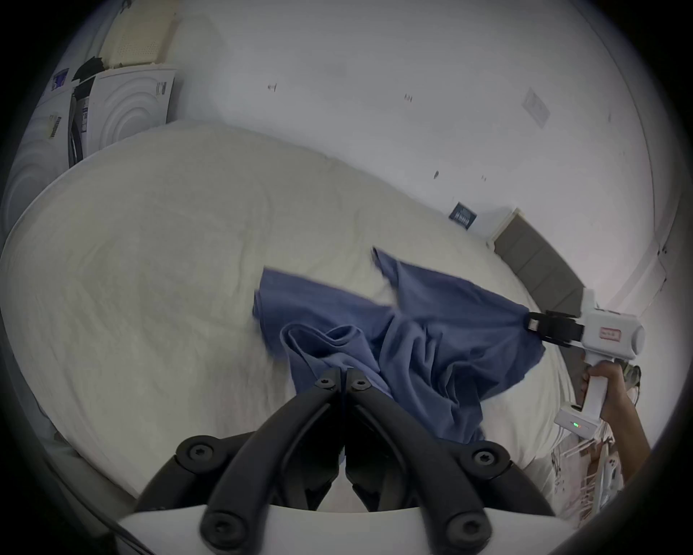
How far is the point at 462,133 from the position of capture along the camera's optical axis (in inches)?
31.14

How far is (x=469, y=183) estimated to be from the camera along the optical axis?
97.7 cm

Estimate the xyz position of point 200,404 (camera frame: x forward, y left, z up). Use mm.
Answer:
(139, 139, -120)

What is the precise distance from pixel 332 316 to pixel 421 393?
6.01 inches

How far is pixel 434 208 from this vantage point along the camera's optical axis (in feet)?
3.632

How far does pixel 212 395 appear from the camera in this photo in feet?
0.494

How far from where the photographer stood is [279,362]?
8.09 inches

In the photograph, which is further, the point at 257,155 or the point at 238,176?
the point at 257,155

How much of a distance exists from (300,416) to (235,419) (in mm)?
147

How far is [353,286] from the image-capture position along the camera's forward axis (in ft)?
1.094

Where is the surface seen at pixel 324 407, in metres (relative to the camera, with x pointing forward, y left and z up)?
(0.072, 0.009, -0.051)

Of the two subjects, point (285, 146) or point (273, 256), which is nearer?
point (273, 256)

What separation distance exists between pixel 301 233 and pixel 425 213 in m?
0.719

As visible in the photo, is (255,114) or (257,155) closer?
(257,155)

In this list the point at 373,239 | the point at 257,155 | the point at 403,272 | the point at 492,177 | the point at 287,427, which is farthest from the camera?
the point at 492,177

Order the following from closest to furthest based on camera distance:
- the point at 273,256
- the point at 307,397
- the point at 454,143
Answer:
the point at 307,397, the point at 273,256, the point at 454,143

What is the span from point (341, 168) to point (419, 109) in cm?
52.3

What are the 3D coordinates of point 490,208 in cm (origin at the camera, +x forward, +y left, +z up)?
(105.9, -91.5, 44.7)

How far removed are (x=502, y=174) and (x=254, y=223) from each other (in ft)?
4.402

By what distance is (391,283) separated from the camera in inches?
15.11

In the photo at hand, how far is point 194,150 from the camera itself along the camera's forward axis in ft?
1.401

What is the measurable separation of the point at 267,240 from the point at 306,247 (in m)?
0.067

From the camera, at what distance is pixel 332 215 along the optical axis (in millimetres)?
458
